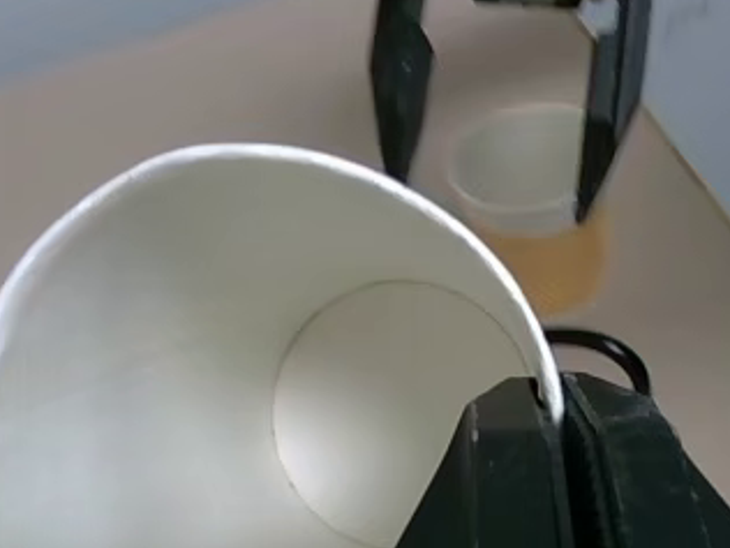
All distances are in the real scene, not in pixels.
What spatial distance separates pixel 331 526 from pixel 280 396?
2.5 centimetres

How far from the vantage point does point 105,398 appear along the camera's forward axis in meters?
0.130

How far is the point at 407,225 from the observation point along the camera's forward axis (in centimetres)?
10.9

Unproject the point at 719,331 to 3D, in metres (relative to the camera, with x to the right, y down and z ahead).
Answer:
(0.161, 0.026, 0.400)

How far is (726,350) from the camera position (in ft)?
1.289

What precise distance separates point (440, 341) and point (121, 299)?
54 mm

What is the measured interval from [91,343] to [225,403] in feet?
0.123

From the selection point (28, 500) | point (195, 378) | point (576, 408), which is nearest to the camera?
point (576, 408)

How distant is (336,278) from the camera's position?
0.151 metres

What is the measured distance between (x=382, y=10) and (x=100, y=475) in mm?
178

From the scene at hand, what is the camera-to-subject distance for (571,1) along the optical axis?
0.862ft

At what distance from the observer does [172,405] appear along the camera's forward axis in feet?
0.475

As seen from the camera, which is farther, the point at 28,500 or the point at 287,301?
the point at 287,301

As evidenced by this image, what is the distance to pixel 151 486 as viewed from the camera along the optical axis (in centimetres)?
13.9

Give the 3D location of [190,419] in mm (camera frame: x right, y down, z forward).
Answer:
(-28, 24, 149)

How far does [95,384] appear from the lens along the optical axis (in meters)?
0.128

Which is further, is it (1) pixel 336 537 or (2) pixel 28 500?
(1) pixel 336 537

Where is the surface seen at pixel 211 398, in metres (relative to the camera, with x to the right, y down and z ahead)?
(-0.025, 0.021, 0.153)

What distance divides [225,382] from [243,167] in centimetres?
6.1

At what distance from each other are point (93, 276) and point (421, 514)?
61mm

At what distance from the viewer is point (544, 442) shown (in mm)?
74

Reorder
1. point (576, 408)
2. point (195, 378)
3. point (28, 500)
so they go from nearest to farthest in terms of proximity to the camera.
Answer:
1. point (576, 408)
2. point (28, 500)
3. point (195, 378)
